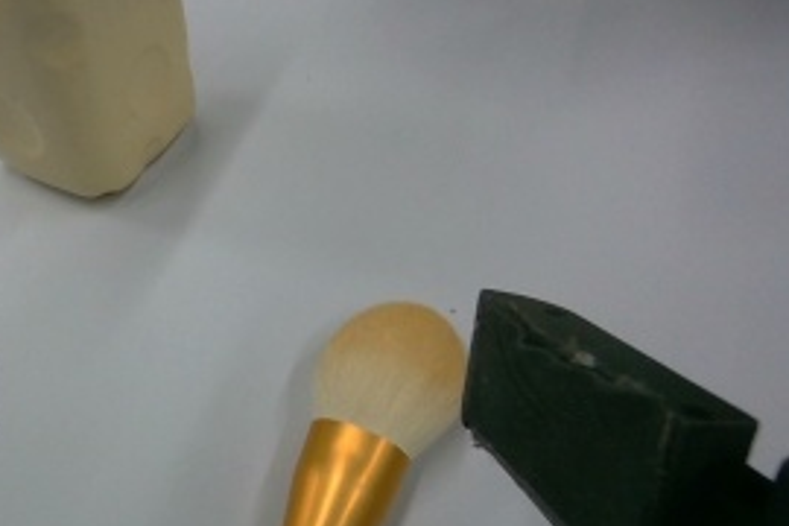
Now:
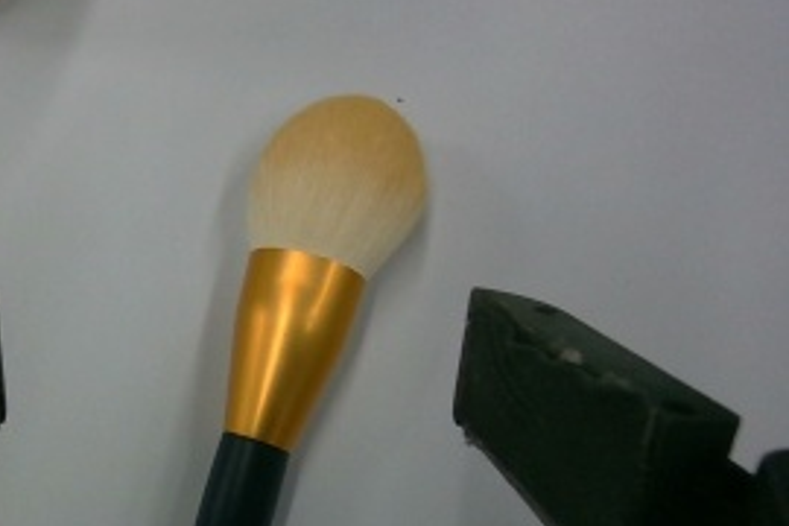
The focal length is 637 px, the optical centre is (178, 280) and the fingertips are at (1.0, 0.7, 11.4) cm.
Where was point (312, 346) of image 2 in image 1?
[358, 510]
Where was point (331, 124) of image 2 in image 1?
[390, 323]
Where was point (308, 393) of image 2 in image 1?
out of view
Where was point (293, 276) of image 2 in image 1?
[347, 445]
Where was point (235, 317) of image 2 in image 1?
[293, 475]
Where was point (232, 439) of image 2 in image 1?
out of view
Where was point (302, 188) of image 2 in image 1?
[361, 372]
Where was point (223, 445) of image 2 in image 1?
out of view
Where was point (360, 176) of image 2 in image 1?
[411, 369]
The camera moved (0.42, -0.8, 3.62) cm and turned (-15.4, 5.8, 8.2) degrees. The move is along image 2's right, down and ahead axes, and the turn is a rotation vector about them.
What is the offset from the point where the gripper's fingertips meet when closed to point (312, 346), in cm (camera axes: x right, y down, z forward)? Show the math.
In image 1: (358, 510)
Lens distortion: small
With the camera's turn undone = (358, 510) rotated by (15.4, -5.8, -8.2) degrees = (299, 306)
Disparity in y = 306 − 346 = -40 px
Pixels from centre = 306 − 280 = 26 px
Depth = (focal length × move down − pixels from centre × move ahead) ÷ disparity = (637 × (-0.8) − 26 × 3.62) ÷ (-40) = (-509.6 − 94.12) ÷ (-40) = -603.72 ÷ (-40) = 15.1 cm
Right of the camera = (x − centre x) × depth ÷ focal length = (312 − 178) × 15.1 ÷ 637 = 3.2 cm
Down from the camera = (y − centre y) × depth ÷ focal length = (346 − 280) × 15.1 ÷ 637 = 1.6 cm
Offset = (right, down, depth) − fingertips = (3.2, 1.6, 15.1) − (1.0, 0.7, 11.4) = (2.2, 0.9, 3.7) cm
Between the fingers? no
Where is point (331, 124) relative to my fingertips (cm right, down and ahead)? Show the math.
In image 1: (390, 323)
Lens distortion: small
With the camera's turn undone = (390, 323) rotated by (15.4, -5.8, -8.2) degrees = (316, 125)
Disparity in x = 316 − 331 = -15 px
Pixels from centre = 316 − 178 = 138 px
Depth = (focal length × move right − pixels from centre × move ahead) ÷ disparity = (637 × 0.42 − 138 × 3.62) ÷ (-15) = (267.54 − 499.56) ÷ (-15) = -232.02 ÷ (-15) = 15.5 cm
Right of the camera = (x − centre x) × depth ÷ focal length = (331 − 178) × 15.5 ÷ 637 = 3.7 cm
Down from the camera = (y − centre y) × depth ÷ focal length = (124 − 280) × 15.5 ÷ 637 = -3.8 cm
Offset = (right, down, depth) − fingertips = (3.7, -3.8, 15.5) − (1.0, 0.7, 11.4) = (2.7, -4.5, 4.1) cm
Between the fingers? no
